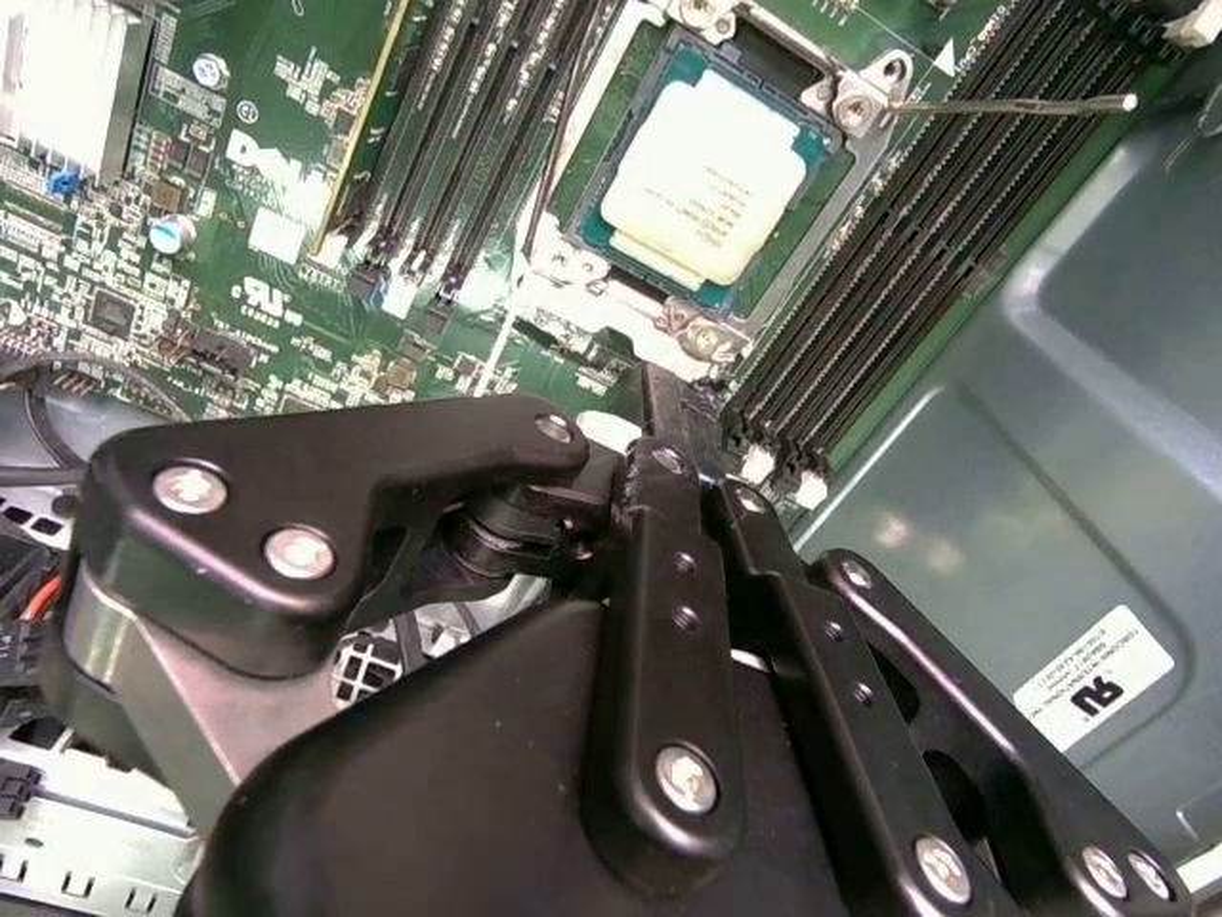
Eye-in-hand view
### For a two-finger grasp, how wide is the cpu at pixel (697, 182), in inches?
It measures about 1.7 in.

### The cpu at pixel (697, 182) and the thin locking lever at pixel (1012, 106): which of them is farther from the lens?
The cpu, I'd say.

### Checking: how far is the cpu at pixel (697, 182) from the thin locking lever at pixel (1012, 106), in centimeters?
The distance is about 7.3 cm.

